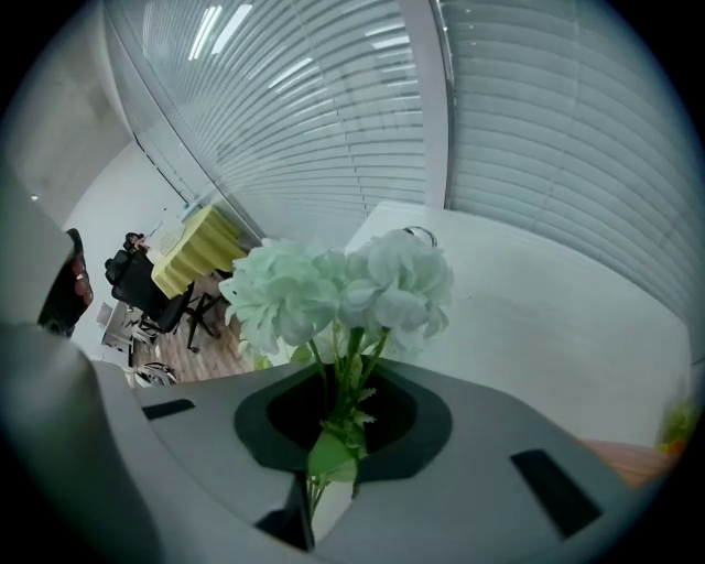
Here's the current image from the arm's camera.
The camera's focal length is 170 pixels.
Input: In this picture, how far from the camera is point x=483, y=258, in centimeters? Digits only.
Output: 18.5
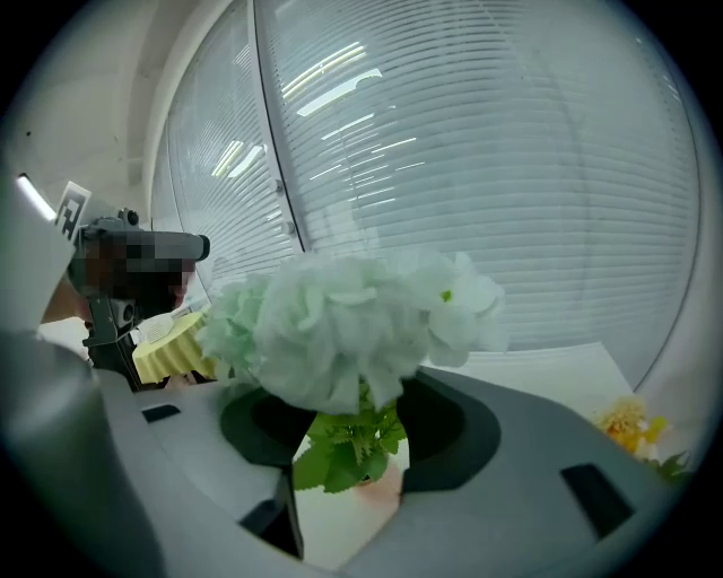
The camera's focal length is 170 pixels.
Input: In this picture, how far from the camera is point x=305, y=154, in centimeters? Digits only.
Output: 32.0
